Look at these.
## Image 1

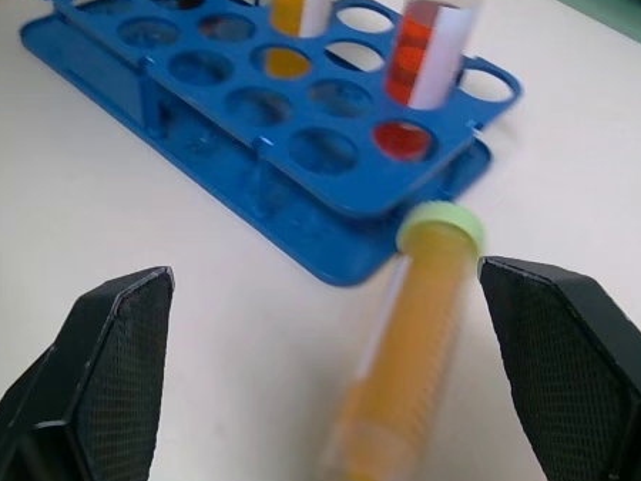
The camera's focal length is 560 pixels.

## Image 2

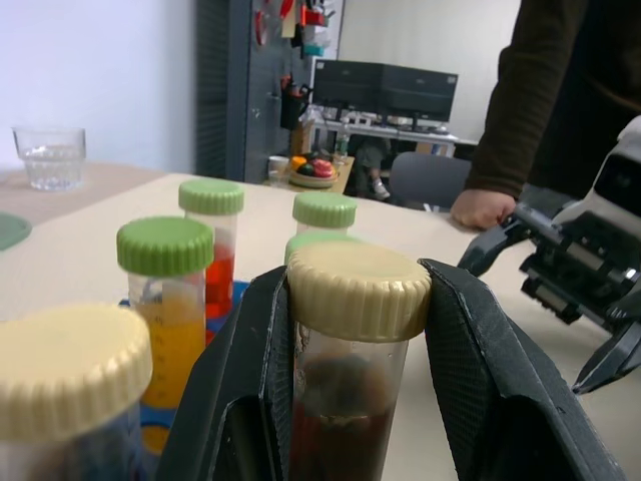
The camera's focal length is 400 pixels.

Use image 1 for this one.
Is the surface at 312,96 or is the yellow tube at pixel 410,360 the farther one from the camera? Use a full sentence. In terms of distance to the camera, between the surface at 312,96 and the yellow tube at pixel 410,360 the larger belongs to the surface at 312,96.
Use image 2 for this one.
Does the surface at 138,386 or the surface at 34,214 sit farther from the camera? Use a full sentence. Looking at the surface at 138,386 and the surface at 34,214, the one further back is the surface at 34,214.
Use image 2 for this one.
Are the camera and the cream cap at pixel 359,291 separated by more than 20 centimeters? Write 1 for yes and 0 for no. 0
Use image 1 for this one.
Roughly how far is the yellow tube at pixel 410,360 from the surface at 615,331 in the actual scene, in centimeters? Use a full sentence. In the real scene, the yellow tube at pixel 410,360 and the surface at 615,331 are separated by 12 centimeters, point to point.
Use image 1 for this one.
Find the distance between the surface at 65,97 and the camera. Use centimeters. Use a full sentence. The surface at 65,97 lies at roughly 29 centimeters from the camera.
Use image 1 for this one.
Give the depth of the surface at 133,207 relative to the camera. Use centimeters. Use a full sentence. Relative to the camera, the surface at 133,207 sits at a depth of 25 centimeters.
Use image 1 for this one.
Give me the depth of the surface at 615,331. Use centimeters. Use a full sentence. From the lens, the surface at 615,331 is about 7 centimeters away.
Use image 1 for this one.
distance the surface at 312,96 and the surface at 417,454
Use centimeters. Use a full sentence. The Euclidean distance from the surface at 312,96 to the surface at 417,454 measures 15 centimeters.
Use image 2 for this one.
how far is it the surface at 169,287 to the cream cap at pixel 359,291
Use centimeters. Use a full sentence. The estimated distance from the cream cap at pixel 359,291 to the surface at 169,287 is 10 centimeters.
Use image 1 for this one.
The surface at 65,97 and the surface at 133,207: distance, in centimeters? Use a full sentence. Going straight from the surface at 65,97 to the surface at 133,207 covers 9 centimeters.
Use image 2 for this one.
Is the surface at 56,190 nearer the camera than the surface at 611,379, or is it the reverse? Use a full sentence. Of the two, the surface at 56,190 and the surface at 611,379, the one nearest the camera is the surface at 611,379.
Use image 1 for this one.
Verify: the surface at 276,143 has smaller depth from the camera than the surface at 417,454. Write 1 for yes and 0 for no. 0
